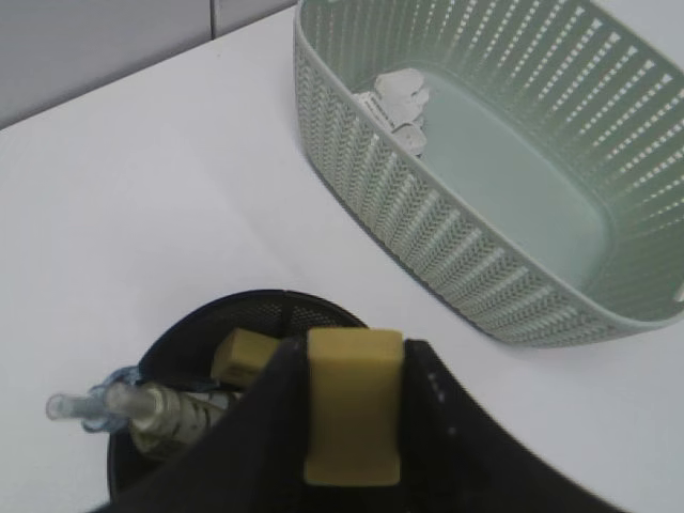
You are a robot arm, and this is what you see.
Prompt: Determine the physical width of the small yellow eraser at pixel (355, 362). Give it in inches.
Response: The real-world width of the small yellow eraser at pixel (355, 362) is close to 0.7 in.

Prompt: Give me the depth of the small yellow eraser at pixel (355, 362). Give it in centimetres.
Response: The small yellow eraser at pixel (355, 362) lies at roughly 10.6 cm from the camera.

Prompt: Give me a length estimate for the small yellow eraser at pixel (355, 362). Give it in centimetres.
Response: Lengthwise, the small yellow eraser at pixel (355, 362) comes in at around 3.5 cm.

